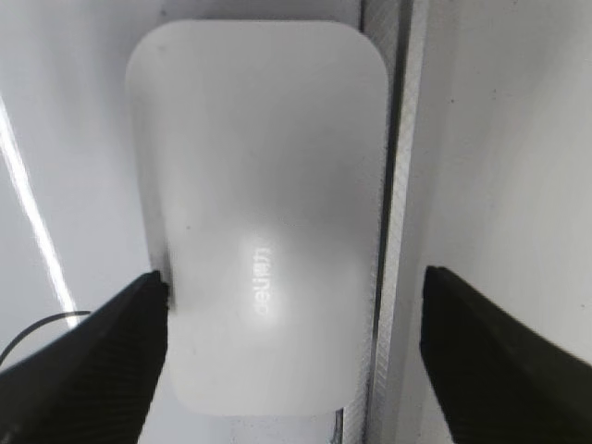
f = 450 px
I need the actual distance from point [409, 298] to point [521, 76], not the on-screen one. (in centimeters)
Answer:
9.0cm.
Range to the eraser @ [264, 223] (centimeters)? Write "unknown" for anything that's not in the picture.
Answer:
12.2cm.
